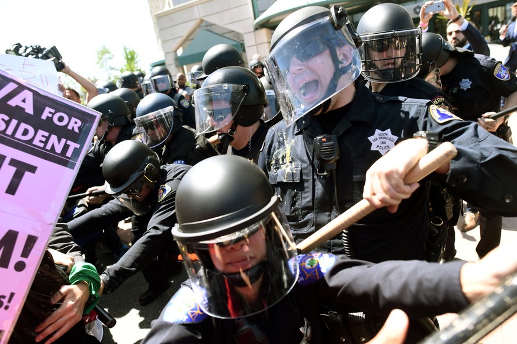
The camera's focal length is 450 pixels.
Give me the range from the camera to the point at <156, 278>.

Around 2.50m

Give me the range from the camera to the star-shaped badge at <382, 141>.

Around 1.23m

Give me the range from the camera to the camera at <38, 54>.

Around 2.77m

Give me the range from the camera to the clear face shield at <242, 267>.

Around 0.99m

